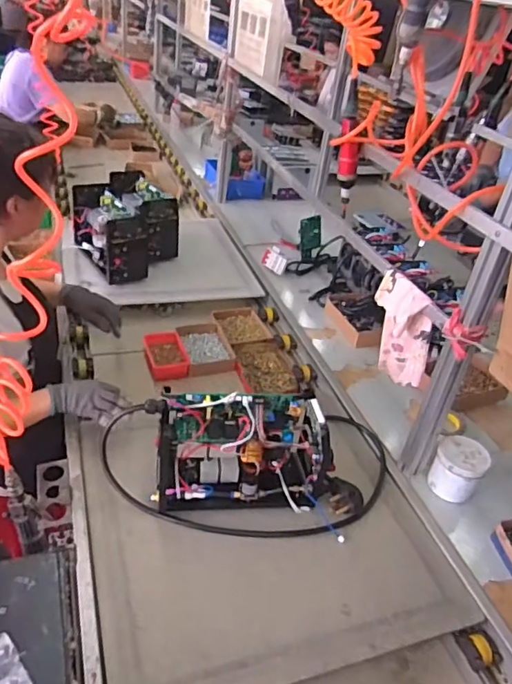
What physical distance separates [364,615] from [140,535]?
389mm

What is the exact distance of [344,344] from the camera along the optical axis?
1.517 m

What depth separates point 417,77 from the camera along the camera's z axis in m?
0.990

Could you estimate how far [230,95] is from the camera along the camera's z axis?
6.771ft

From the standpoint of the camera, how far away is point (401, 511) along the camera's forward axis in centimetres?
105.3

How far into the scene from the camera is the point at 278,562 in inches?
37.03

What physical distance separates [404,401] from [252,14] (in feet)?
4.285

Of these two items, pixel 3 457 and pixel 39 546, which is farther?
pixel 39 546

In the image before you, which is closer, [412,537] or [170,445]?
[170,445]

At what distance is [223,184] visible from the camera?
2.244 m

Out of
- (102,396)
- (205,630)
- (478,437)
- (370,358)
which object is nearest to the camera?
(205,630)

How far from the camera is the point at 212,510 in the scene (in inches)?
38.98

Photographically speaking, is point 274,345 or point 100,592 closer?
point 100,592

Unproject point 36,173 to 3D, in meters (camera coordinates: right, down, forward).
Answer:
(-0.394, -0.304, 0.979)

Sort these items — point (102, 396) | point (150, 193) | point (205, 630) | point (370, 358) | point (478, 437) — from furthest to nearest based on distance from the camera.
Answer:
point (150, 193) → point (370, 358) → point (478, 437) → point (102, 396) → point (205, 630)

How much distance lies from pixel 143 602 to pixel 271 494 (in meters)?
0.286

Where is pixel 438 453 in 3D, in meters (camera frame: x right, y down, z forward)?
(0.357, 0.218, 1.063)

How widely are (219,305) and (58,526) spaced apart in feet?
2.895

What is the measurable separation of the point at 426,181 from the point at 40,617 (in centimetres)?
94.5

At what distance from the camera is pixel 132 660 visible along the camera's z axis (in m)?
0.770

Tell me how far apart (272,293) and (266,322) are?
11.5 cm

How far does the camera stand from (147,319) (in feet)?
5.451

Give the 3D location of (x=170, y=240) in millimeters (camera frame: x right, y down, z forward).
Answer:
(-277, -326, 1753)
